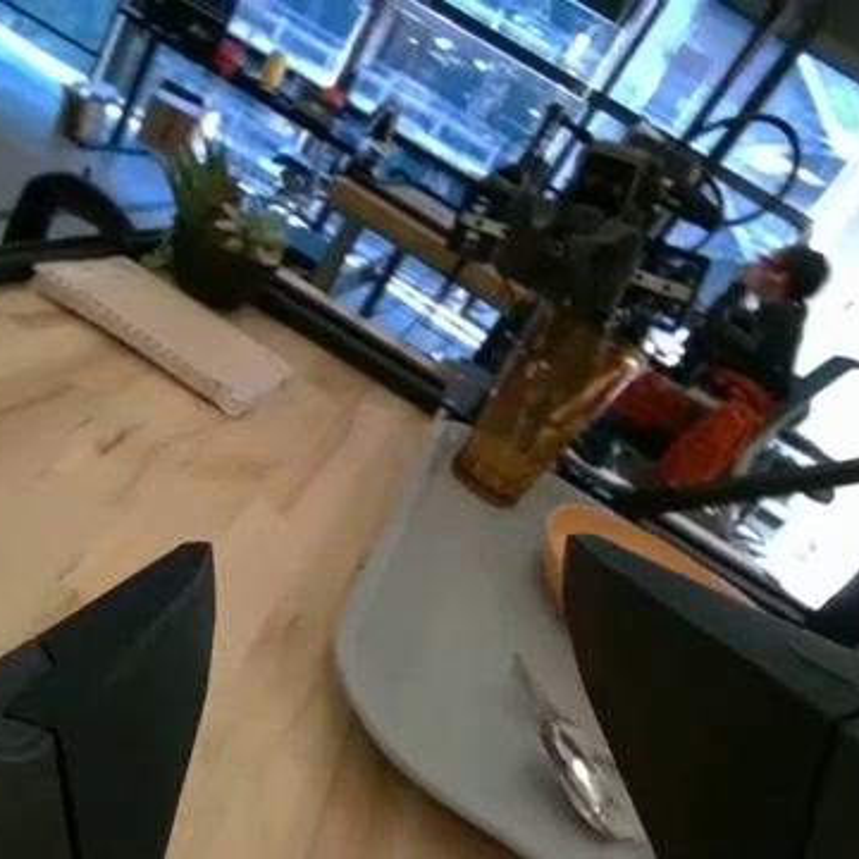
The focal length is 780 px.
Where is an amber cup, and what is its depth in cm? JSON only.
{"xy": [571, 368], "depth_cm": 59.3}
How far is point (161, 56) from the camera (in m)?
4.758
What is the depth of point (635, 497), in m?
0.744
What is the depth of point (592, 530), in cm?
62.6
